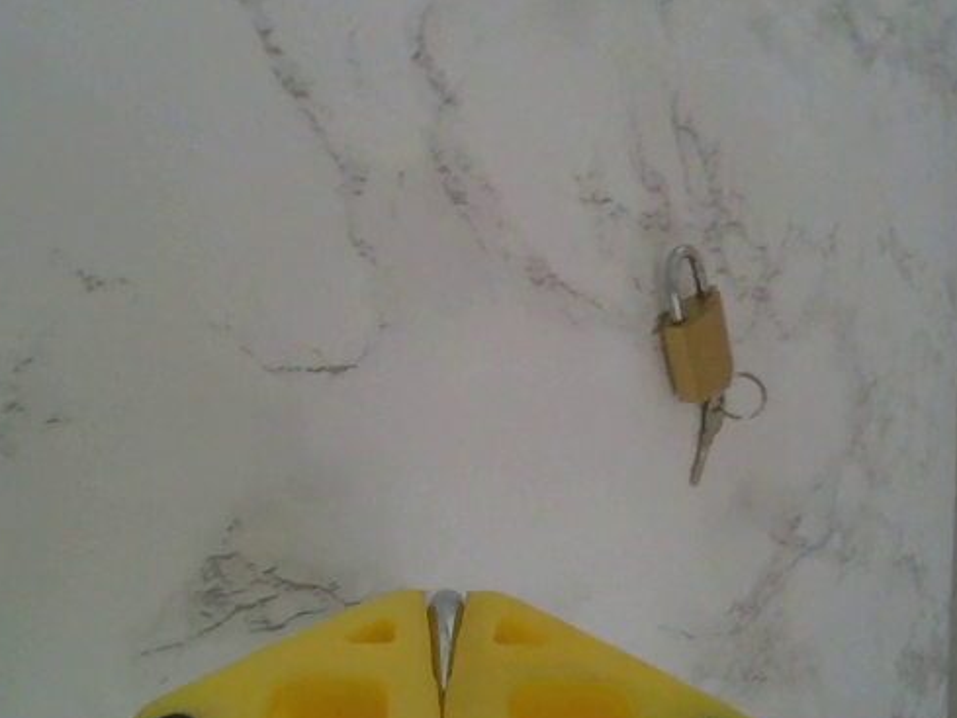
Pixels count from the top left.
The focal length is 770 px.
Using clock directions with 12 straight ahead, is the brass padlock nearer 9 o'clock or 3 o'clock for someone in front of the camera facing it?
9 o'clock
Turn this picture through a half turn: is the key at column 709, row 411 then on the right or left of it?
left
